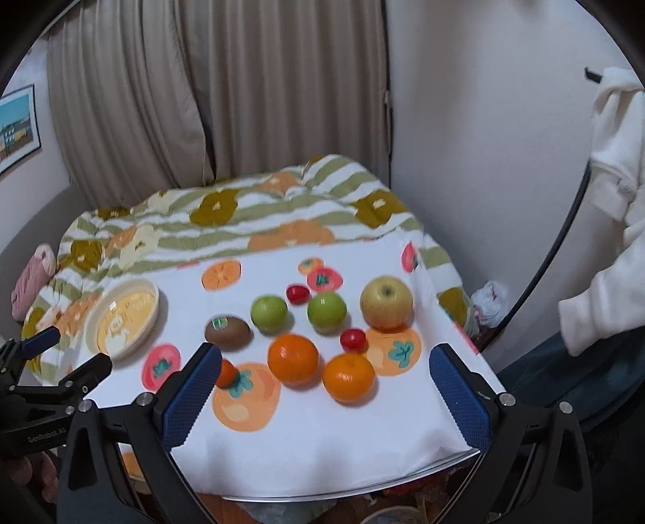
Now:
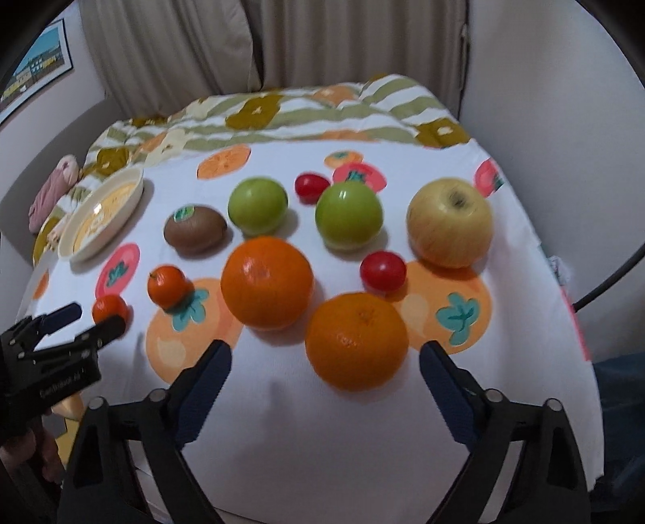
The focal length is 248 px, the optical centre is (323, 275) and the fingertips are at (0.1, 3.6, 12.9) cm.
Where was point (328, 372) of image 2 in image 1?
[341, 393]
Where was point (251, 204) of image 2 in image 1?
[268, 314]
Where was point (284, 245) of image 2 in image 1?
[299, 336]
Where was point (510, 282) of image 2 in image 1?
[427, 327]
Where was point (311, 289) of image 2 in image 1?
[318, 357]
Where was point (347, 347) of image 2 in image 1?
[347, 379]
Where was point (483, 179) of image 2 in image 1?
[407, 261]
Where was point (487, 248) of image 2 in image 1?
[412, 310]
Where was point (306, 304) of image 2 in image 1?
[316, 366]
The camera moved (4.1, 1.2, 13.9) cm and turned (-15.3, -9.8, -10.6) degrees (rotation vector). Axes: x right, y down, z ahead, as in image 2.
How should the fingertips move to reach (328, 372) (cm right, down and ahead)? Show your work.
In image 1: (341, 393)
Lens distortion: too large to triangulate
Depth: about 12.1 cm
Right of the camera: about 0.3 cm
Down from the camera: about 5.0 cm
Offset = (right, down, depth) - fingertips = (0.3, 5.0, 12.1) - (0.1, 3.6, 12.9) = (0.2, 1.4, -0.8) cm
If I closed now, would that point be between the fingertips? maybe
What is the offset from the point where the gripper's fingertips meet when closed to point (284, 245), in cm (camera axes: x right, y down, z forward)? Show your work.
In image 1: (299, 336)
Lens distortion: small
Without the rotation = (299, 336) rotated by (15.3, 9.8, 10.6) degrees = (337, 267)
Disparity in x = 337 - 284 = 53 px
Pixels from centre = 337 - 323 = 14 px
Depth = (focal length * move right - pixels from centre * move ahead) / disparity = (248 * 4.1 - 14 * 13.9) / 53 = (1016.8 - 194.6) / 53 = 822.2 / 53 = 15.5 cm
Right of the camera = (x - centre x) * depth / focal length = (284 - 323) * 15.5 / 248 = -2.4 cm
Down from the camera = (y - centre y) * depth / focal length = (245 - 275) * 15.5 / 248 = -1.9 cm
Offset = (right, down, depth) - fingertips = (-2.4, -1.9, 15.5) - (0.1, 3.6, 12.9) = (-2.5, -5.5, 2.6) cm
If I closed now, would that point be between the fingertips? no
